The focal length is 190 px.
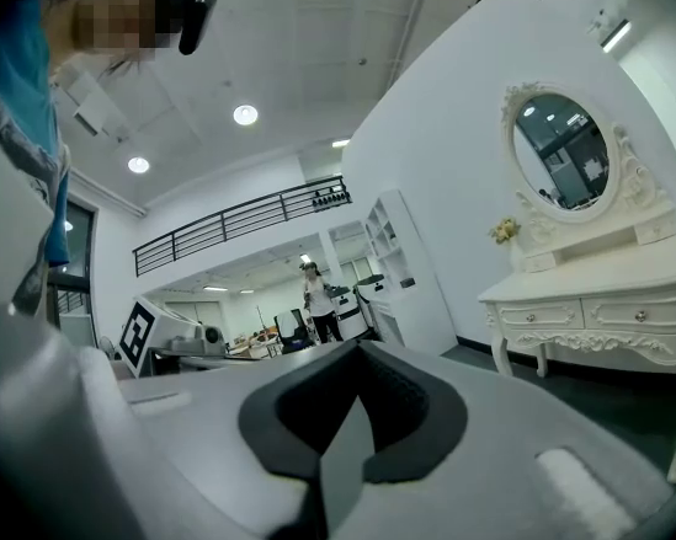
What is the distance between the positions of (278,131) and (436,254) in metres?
4.433

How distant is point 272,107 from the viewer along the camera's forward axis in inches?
122.51

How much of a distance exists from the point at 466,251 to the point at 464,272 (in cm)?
19.5

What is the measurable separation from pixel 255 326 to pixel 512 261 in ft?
22.108

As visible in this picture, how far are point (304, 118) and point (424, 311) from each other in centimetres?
474.4

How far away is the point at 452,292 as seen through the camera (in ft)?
5.210

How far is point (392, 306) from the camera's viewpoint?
5.770 ft

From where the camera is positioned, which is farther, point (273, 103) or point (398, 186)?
point (273, 103)

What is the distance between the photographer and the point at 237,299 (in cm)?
614.1

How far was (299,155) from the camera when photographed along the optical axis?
4.456 metres

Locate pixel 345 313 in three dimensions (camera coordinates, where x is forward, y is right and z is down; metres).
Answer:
(2.940, 0.111, 0.686)

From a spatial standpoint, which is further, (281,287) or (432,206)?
(281,287)

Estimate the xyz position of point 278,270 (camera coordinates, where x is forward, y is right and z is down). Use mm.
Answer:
(5427, -1739, 12)

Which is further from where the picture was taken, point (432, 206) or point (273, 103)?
point (273, 103)

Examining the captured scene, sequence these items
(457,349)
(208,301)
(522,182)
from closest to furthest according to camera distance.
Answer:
(522,182), (457,349), (208,301)

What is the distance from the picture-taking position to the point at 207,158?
11.714 ft

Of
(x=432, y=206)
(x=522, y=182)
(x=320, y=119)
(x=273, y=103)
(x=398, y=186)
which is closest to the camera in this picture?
(x=522, y=182)

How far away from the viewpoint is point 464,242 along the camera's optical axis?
122.4 cm

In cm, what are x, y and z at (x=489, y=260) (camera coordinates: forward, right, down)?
(103.5, 102.9, -4.9)

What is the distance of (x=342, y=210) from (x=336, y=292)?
73.92 inches

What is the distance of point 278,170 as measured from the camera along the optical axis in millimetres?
4181

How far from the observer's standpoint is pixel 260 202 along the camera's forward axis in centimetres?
392.2

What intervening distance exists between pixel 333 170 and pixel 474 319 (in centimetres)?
472.9
